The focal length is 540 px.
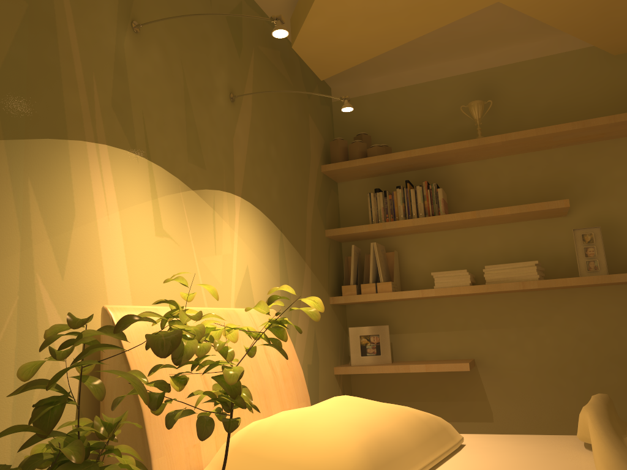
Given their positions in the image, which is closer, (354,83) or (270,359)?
(270,359)

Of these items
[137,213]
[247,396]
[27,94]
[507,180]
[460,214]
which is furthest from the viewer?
[507,180]

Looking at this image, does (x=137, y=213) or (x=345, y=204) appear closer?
(x=137, y=213)

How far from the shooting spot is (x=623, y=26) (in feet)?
8.62

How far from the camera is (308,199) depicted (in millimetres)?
3032

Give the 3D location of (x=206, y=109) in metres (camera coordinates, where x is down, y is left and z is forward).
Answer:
(-0.49, 0.42, 2.11)

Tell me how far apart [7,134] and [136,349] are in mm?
606

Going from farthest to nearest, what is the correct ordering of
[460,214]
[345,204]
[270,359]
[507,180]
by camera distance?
[345,204]
[507,180]
[460,214]
[270,359]

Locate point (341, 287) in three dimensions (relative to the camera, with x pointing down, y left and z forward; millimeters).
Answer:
(306, -167, 3176)

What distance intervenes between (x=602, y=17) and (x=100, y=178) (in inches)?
92.8

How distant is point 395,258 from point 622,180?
130 cm

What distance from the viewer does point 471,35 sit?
311 centimetres

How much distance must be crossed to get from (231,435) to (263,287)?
84cm

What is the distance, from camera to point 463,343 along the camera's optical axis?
315 cm

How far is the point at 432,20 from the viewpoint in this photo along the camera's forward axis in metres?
2.48

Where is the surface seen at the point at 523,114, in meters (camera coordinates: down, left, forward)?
(-0.71, -1.24, 3.20)

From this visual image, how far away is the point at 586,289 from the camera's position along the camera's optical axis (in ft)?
9.69

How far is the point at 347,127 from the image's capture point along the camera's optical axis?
3.61 metres

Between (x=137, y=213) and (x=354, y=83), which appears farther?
(x=354, y=83)

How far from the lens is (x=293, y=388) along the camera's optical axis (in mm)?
2128

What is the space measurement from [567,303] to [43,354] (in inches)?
104

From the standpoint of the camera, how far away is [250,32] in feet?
8.44

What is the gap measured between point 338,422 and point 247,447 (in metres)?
0.25
